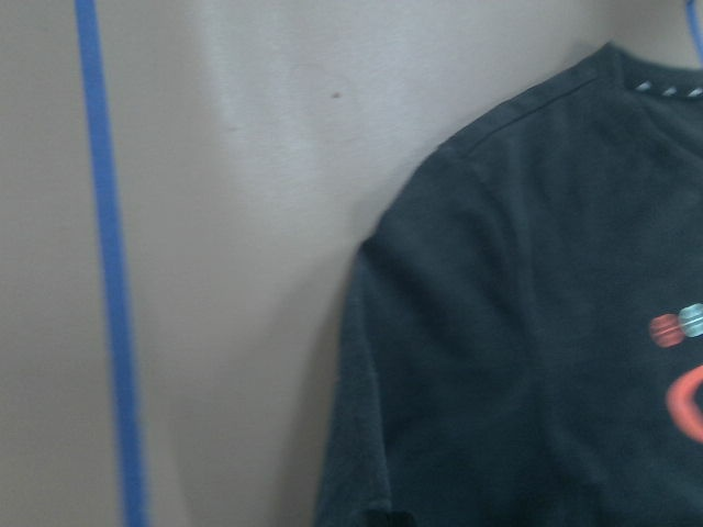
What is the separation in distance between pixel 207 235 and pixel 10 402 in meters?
0.11

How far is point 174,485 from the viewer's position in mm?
216

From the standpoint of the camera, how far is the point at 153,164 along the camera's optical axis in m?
0.25

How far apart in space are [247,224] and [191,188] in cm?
3.2

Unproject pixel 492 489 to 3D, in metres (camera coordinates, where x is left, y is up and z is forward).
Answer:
(-0.068, -0.108, 0.247)

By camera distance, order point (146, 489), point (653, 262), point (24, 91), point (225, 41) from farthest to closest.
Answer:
1. point (653, 262)
2. point (225, 41)
3. point (24, 91)
4. point (146, 489)

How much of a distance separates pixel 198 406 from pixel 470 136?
202 millimetres

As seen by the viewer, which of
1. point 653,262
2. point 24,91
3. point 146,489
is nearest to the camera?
point 146,489

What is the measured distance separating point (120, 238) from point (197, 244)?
0.112ft

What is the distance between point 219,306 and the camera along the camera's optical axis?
23.9cm

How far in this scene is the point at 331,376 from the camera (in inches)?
9.62

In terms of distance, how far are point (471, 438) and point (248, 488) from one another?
0.356 feet

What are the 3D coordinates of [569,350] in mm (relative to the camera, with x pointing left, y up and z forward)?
(-118, -46, 277)

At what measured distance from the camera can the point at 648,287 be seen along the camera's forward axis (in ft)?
0.98

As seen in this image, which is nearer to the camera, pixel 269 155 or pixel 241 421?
pixel 241 421

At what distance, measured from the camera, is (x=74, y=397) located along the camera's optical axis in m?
0.21

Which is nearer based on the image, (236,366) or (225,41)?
(236,366)

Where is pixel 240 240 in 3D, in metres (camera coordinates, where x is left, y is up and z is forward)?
(0.055, 0.012, 0.249)

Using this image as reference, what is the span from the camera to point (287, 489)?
22.7cm

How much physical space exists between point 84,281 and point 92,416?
0.06 m

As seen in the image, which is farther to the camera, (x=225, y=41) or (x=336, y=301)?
(x=225, y=41)

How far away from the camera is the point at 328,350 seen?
247 millimetres

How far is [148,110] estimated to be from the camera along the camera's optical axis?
0.25m
